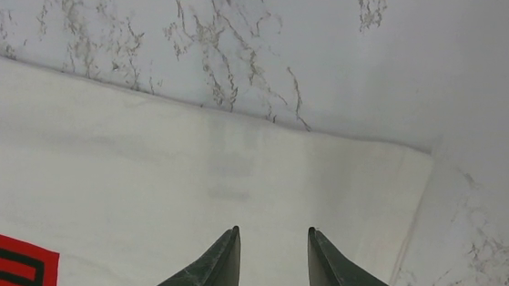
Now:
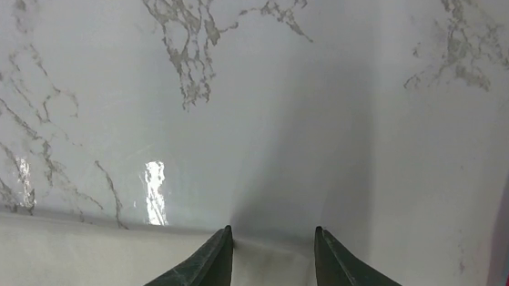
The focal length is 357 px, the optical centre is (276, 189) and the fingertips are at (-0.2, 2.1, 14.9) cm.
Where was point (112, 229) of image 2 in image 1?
[295, 129]
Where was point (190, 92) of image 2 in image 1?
[367, 19]
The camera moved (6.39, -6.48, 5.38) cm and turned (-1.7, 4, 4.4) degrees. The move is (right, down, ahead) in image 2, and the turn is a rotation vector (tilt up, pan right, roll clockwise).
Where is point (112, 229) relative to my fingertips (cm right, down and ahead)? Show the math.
Same point in image 1: (295, 129)
Lens distortion: small
Without the rotation = (295, 129) rotated by (1.7, -4, -4.4) degrees = (265, 118)
Parallax in x = 265 − 112 = 153 px
Pixels from centre = 265 − 276 = -11 px
Depth = (focal length × move right − pixels from centre × move ahead) / parallax = (357 × 6.39 − (-11) × 5.38) / 153 = (2281.23 − (-59.18)) / 153 = 2340.41 / 153 = 15.3 cm
Right of the camera = (x − centre x) × depth / focal length = (112 − 276) × 15.3 / 357 = -7.0 cm
Down from the camera = (y − centre y) × depth / focal length = (229 − 189) × 15.3 / 357 = 1.7 cm
From the fingertips = (right, down, depth) − fingertips = (-7.0, 1.7, 15.3) − (-0.2, 2.1, 14.9) = (-6.8, -0.4, 0.4) cm
Would closing now pinch that exact spot? no
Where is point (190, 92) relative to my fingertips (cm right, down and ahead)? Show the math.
Same point in image 1: (367, 19)
Lens distortion: small
Without the rotation = (367, 19) rotated by (1.7, -4, -4.4) degrees = (328, 3)
Parallax in x = 328 − 190 = 138 px
Pixels from centre = 328 − 276 = 52 px
Depth = (focal length × move right − pixels from centre × move ahead) / parallax = (357 × 6.39 − 52 × 5.38) / 138 = (2281.23 − 279.76) / 138 = 2001.47 / 138 = 14.5 cm
Right of the camera = (x − centre x) × depth / focal length = (190 − 276) × 14.5 / 357 = -3.5 cm
Down from the camera = (y − centre y) × depth / focal length = (92 − 189) × 14.5 / 357 = -3.9 cm
From the fingertips = (right, down, depth) − fingertips = (-3.5, -3.9, 14.5) − (-0.2, 2.1, 14.9) = (-3.3, -6.0, -0.4) cm
Would closing now pinch that exact spot? no
